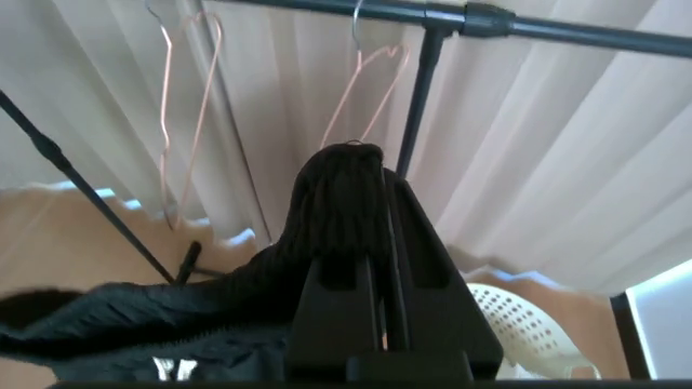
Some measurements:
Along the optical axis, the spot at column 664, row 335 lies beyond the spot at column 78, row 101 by 8 in.
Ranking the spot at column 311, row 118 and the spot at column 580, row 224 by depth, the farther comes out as the spot at column 580, row 224.
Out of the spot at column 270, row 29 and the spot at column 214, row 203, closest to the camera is the spot at column 270, row 29.
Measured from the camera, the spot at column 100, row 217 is 65 in away.
